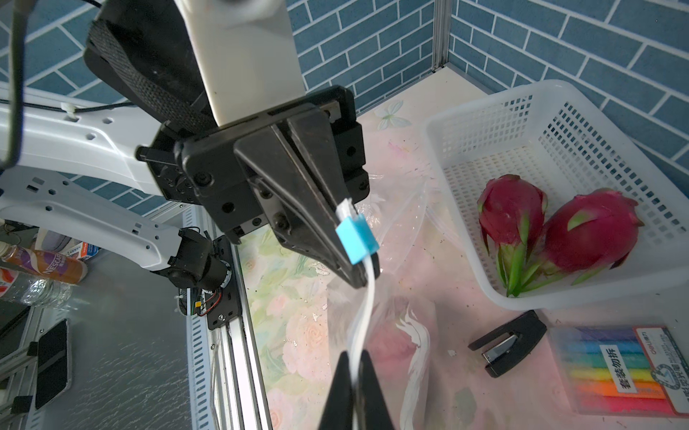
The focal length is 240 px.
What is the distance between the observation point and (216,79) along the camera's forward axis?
0.116 meters

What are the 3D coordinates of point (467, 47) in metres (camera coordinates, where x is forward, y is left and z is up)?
(0.626, -0.309, 0.426)

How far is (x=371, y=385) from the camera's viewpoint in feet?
0.244

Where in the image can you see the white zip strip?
[364, 305]

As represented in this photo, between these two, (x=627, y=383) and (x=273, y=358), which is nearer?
(x=627, y=383)

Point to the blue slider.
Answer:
[356, 239]

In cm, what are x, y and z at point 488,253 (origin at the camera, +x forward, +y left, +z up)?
(38.9, -22.6, -4.5)

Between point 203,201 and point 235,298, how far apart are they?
43.2cm

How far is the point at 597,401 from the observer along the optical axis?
0.308 meters

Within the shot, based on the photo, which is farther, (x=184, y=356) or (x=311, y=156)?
(x=184, y=356)

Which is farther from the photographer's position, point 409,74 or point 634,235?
point 409,74

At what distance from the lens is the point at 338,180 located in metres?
0.108

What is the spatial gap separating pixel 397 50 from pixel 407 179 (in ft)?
1.190

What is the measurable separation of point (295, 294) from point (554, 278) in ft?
1.422

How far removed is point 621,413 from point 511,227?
243mm

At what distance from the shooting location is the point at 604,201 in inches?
12.85

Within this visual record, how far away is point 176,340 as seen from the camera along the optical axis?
1.640ft

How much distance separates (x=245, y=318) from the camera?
486 millimetres

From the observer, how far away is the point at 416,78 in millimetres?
738
